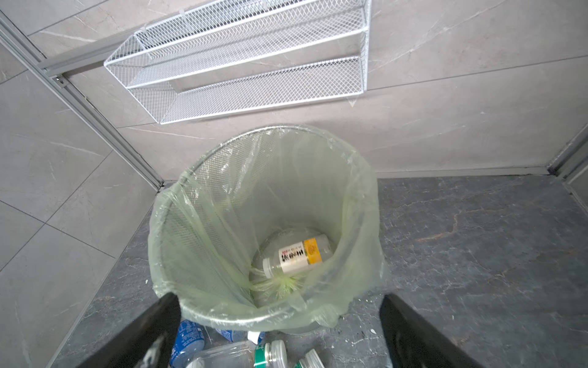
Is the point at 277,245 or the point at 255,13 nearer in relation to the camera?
the point at 255,13

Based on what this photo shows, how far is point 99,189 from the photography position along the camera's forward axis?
0.66 m

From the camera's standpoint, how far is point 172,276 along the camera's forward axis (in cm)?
22.6

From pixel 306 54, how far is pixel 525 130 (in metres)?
0.48

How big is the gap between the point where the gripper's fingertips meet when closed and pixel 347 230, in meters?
0.12

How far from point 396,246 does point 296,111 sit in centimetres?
36.5

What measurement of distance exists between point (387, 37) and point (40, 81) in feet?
2.71

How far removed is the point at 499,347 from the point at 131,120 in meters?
0.95

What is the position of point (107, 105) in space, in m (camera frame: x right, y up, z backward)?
(-0.507, 0.215, -0.605)

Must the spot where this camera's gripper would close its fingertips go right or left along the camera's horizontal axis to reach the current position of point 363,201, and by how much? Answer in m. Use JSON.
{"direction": "right", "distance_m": 0.083}

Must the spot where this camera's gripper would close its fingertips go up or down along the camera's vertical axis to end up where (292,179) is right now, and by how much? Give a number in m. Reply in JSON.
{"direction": "up", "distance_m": 0.058}

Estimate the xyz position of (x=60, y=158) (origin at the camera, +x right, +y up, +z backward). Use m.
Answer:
(-0.610, 0.067, -0.569)

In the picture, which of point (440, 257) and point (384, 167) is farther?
point (384, 167)

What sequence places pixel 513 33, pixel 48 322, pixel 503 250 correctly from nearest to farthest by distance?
1. pixel 513 33
2. pixel 503 250
3. pixel 48 322

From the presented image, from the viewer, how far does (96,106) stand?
2.020ft

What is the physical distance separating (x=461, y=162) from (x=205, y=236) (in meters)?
0.61

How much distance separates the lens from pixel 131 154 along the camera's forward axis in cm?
73.4

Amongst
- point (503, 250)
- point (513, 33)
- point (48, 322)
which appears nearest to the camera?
point (513, 33)

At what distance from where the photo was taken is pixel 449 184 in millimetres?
497

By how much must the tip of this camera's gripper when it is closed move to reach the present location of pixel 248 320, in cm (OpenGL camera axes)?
(-2.6, -5.7, -7.9)

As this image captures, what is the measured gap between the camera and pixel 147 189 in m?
0.81

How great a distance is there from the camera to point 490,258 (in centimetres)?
38.9

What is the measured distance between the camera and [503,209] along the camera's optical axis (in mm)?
434

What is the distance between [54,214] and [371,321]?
81.5cm

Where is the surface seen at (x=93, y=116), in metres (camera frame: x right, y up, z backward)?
(-0.567, 0.192, -0.623)

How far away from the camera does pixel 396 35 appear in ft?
1.17

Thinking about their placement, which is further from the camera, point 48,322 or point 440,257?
point 48,322
